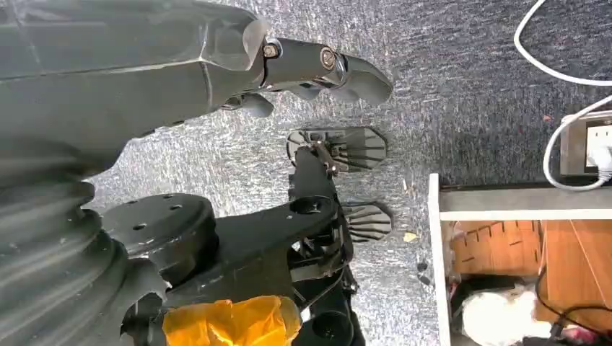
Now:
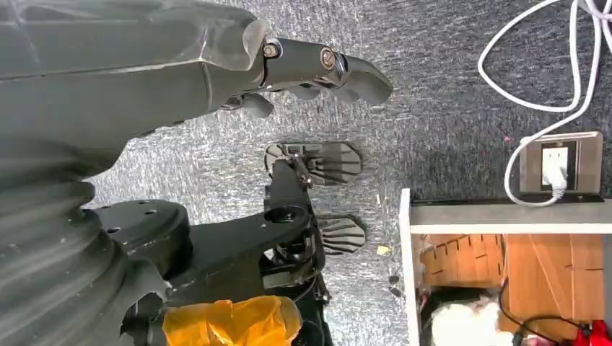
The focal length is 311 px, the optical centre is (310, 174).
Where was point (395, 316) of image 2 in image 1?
[423, 304]
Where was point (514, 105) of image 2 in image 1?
[556, 81]
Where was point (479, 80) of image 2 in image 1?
[515, 55]
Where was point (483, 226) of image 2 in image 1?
[519, 212]
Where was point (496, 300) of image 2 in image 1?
[532, 288]
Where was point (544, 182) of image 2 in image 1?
[589, 164]
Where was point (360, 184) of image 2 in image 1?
[385, 169]
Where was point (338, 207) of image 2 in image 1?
[363, 194]
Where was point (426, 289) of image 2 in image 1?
[456, 277]
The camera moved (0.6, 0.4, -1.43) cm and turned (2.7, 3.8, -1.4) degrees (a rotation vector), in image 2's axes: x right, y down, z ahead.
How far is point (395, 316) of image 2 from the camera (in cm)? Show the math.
In image 1: (423, 304)
Lens distortion: small
Corrected for the turn = (423, 304) rotated by (-2.7, -3.8, 1.4) degrees = (399, 321)
Parallax in y = 321 - 316 = 5 px, too small to triangulate
Estimated depth ≈ 79.1 cm
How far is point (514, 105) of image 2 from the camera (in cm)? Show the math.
In image 1: (556, 81)
Lens distortion: small
Corrected for the turn = (556, 81) rotated by (-2.7, -3.8, 1.4) degrees = (523, 106)
Parallax in x = 523 - 514 = 9 px, too small to triangulate
Estimated depth ≈ 55.9 cm
